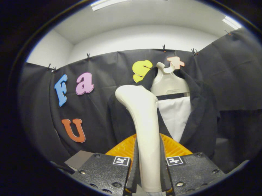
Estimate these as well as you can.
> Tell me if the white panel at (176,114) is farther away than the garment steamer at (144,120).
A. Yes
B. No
A
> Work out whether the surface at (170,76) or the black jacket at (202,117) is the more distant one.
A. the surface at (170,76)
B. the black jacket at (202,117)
A
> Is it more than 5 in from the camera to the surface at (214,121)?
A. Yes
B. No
A
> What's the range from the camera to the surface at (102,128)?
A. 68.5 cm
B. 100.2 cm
A
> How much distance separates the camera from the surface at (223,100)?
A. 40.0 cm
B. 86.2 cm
A
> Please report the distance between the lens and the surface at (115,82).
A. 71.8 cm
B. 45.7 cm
A
